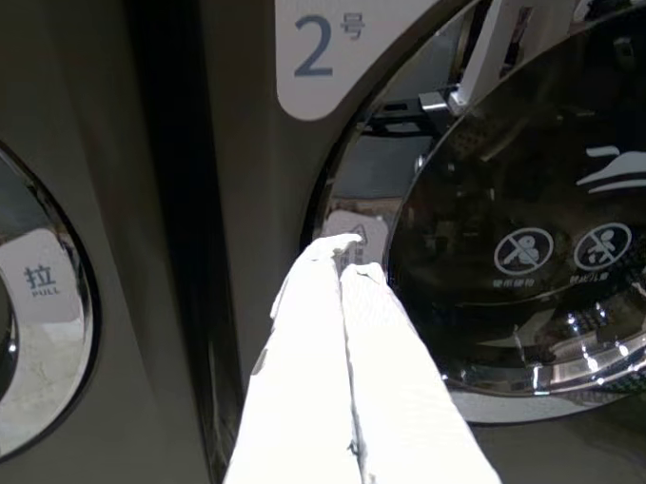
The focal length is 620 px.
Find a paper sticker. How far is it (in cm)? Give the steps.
Pixel: (33, 262)
Opposite edges: (11, 292), (73, 267)
Size in the image = sqrt((73 - 11)^2 + (292 - 267)^2) = 67 px
Real size: about 6.1 cm
Depth = focal length * real size / size in the image = 620 * 6.1 / 67 = 56.4 cm
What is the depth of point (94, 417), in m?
0.689
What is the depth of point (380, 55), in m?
0.418
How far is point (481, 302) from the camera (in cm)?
62.2
